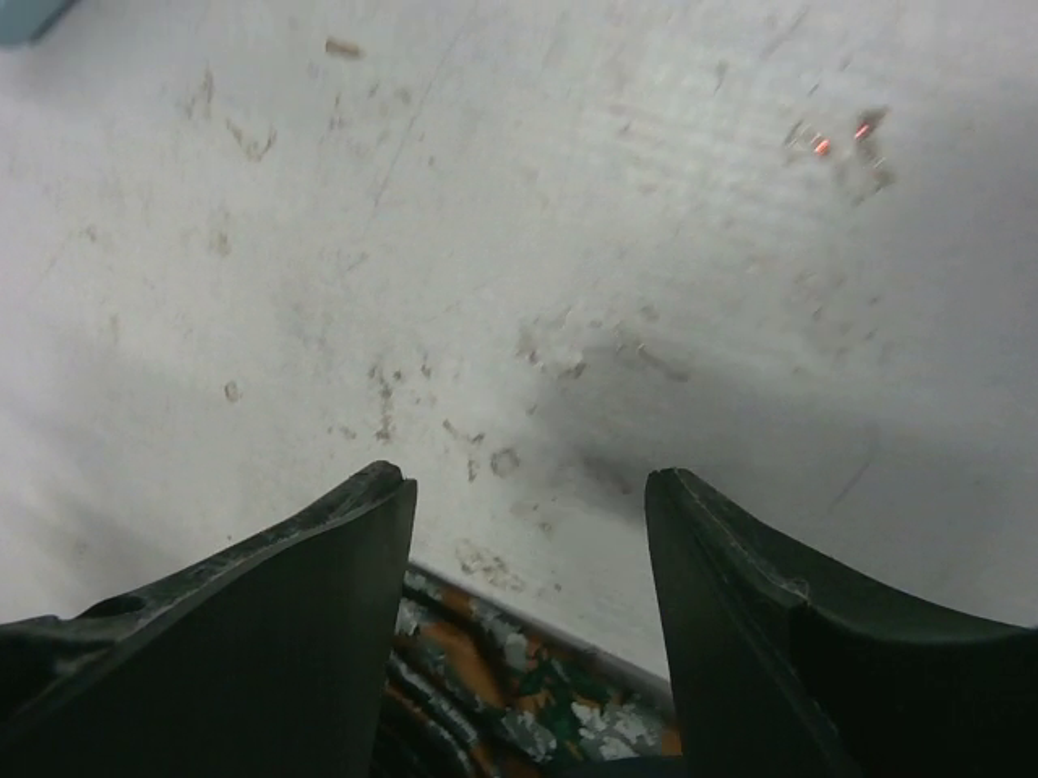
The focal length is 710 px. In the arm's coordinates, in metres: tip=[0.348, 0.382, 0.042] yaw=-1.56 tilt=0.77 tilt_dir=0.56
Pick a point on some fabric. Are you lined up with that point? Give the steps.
Fabric: at (503, 709)
Where the gripper would land if lowered straight down: (576, 439)
Offset right in the picture ≈ -0.017 m
Offset up in the picture ≈ -0.078 m
Picture right, in the arm's axes = (cos(yaw), sin(yaw)) = (cos(-1.56), sin(-1.56)) = (0.011, -1.000)
Picture up, in the arm's axes = (-sin(yaw), cos(yaw)) = (1.000, 0.011)
Move = offset right · picture right + offset up · picture up = -0.017 · (0.011, -1.000) + (-0.078) · (1.000, 0.011) = (-0.078, 0.016) m
New position = tip + move = (0.348, 0.382) + (-0.078, 0.016) = (0.270, 0.398) m
Length of the move = √((-0.078)² + 0.016²) = 0.080 m
Lined up (within 0.02 m)? 0.080 ≥ 0.02, so no
